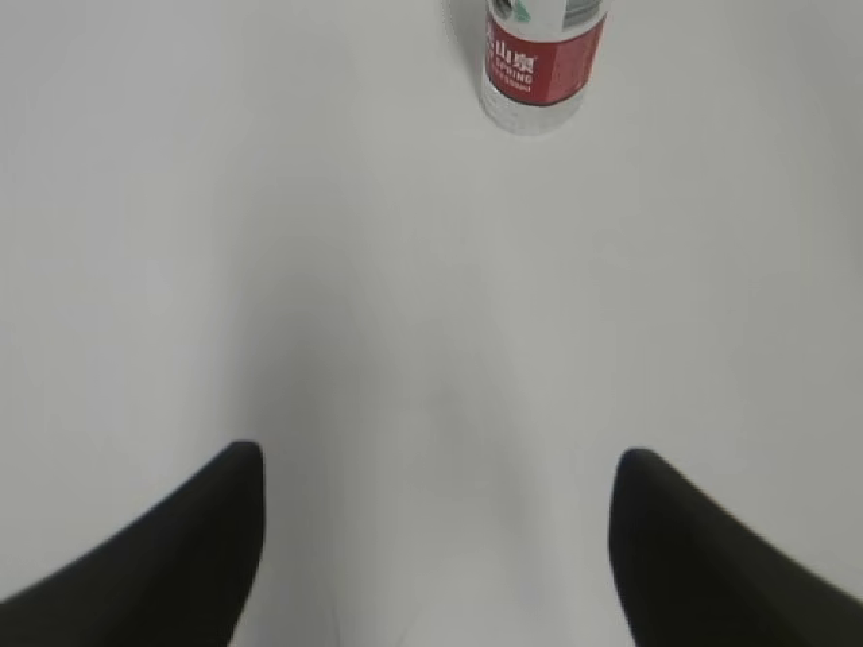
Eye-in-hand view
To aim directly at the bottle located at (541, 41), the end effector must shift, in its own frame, up.
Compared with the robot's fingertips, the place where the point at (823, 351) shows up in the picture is higher.
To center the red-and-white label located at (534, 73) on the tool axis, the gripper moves 5.0 centimetres to the right and 6.2 centimetres up.
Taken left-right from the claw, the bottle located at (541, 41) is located 5.0 centimetres to the right.
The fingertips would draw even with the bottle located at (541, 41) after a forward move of 25.3 centimetres.
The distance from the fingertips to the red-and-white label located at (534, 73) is 28.4 centimetres.
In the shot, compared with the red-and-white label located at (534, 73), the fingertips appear lower.
